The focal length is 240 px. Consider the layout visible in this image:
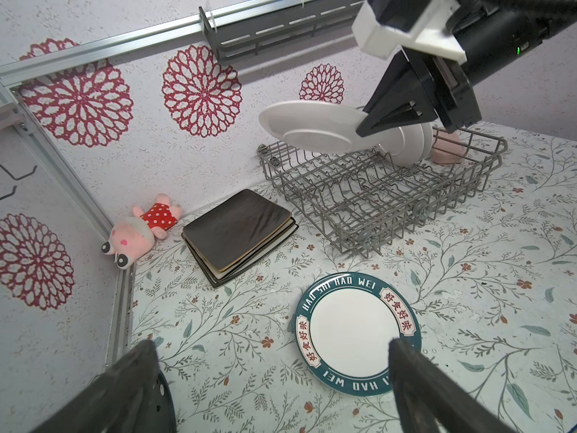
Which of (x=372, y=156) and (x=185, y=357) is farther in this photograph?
(x=372, y=156)

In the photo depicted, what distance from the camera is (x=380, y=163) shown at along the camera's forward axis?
728 mm

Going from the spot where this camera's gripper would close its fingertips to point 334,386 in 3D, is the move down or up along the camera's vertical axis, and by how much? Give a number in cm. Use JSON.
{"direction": "down", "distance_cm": 15.7}

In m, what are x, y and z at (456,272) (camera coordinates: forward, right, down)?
(0.436, 0.288, 0.091)

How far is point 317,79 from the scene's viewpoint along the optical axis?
76.1cm

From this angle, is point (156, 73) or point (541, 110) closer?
point (156, 73)

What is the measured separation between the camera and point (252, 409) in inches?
13.20

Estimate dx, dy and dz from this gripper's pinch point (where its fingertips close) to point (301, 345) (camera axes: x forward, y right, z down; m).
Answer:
(0.271, 0.024, 0.130)

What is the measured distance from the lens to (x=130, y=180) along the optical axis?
25.40 inches

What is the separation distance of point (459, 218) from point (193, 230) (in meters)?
0.586

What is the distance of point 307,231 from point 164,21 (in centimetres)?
55.0

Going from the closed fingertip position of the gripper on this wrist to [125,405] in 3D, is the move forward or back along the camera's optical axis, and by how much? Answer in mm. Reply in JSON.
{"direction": "back", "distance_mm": 34}

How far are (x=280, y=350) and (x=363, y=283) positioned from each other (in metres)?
0.175

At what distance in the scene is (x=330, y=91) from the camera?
2.627 ft

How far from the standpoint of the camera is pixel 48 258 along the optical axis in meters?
0.431

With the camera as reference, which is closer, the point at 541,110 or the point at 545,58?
the point at 545,58

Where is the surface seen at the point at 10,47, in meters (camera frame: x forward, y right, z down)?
(0.437, -0.543, -0.310)

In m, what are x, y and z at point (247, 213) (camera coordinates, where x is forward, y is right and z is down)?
(0.576, -0.100, -0.006)

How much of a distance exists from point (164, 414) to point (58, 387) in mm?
471

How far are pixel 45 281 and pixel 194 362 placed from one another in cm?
30.0

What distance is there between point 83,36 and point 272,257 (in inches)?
23.15

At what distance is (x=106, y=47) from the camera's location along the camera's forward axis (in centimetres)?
48.4

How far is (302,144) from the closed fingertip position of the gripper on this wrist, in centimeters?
28.0

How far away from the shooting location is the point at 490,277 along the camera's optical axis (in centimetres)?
42.0

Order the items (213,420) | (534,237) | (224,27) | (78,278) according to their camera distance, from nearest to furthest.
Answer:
(213,420)
(534,237)
(78,278)
(224,27)

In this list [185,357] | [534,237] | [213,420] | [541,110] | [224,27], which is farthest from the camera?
[541,110]

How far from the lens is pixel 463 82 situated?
0.206 meters
